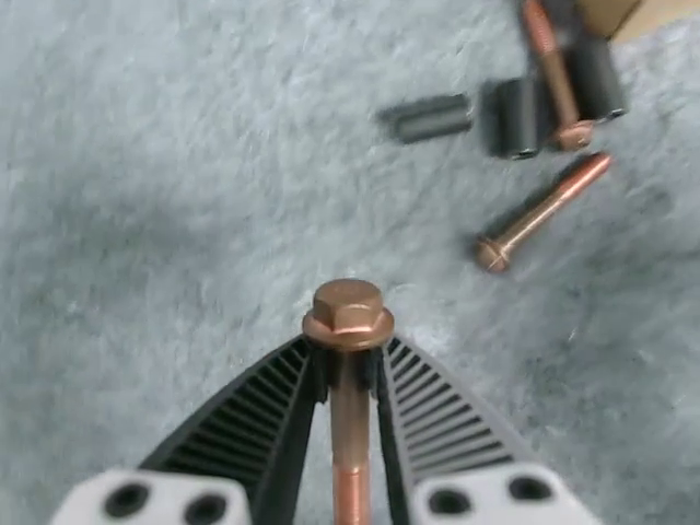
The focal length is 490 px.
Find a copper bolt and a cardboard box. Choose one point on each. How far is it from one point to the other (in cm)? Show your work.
Copper bolt: pixel (494, 252), depth ≈ 22.5 cm
Cardboard box: pixel (620, 21), depth ≈ 20.4 cm
Offset across the image ≈ 10.6 cm
Depth offset = 22.5 − 20.4 = 2.1 cm
Total distance = √(offset across the image² + depth offset²) = √(10.6² + 2.1²) = 10.8 cm
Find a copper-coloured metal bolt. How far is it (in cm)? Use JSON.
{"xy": [574, 131], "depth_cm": 21.9}
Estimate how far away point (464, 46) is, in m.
0.240
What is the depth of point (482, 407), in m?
0.093
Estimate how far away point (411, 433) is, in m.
0.089
